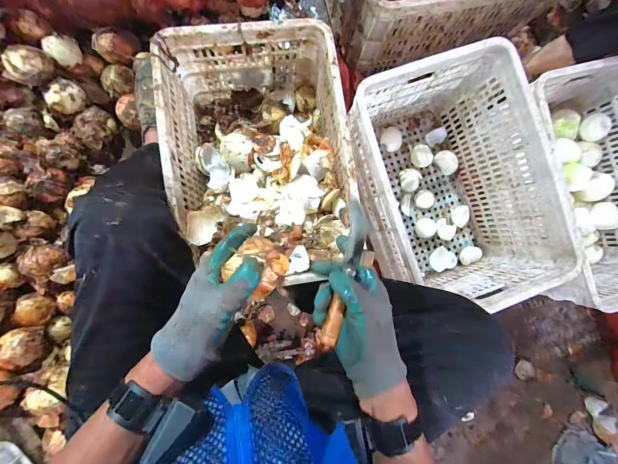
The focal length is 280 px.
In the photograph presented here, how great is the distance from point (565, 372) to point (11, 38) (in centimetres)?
186.5

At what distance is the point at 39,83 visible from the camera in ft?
2.191

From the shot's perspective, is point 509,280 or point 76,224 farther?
point 509,280

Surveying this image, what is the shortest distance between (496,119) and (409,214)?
1.020ft

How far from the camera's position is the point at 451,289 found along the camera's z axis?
716mm

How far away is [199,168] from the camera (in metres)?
0.679

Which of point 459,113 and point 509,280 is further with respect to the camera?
point 459,113

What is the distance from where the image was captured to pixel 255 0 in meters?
0.756

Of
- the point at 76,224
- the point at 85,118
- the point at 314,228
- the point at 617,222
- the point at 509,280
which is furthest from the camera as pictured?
the point at 617,222

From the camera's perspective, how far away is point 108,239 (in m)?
0.345

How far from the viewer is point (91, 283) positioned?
349 mm

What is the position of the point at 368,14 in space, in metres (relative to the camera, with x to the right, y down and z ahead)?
(0.137, -0.502, 0.645)

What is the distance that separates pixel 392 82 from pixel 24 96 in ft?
2.922

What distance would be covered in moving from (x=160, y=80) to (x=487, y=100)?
729 mm

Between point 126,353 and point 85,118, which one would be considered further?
point 85,118

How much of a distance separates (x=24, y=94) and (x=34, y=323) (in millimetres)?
560

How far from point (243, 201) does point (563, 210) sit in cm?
69.2

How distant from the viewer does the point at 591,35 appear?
63.4 centimetres

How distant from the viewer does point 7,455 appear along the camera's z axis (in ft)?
1.880

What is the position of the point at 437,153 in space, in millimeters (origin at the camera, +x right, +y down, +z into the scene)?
(379, -231, 826)

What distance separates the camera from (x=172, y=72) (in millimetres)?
593

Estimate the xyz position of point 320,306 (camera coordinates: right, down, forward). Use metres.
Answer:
(0.016, 0.100, 0.376)

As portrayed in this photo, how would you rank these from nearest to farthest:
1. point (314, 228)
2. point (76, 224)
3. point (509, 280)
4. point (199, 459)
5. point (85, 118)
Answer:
1. point (199, 459)
2. point (76, 224)
3. point (314, 228)
4. point (509, 280)
5. point (85, 118)
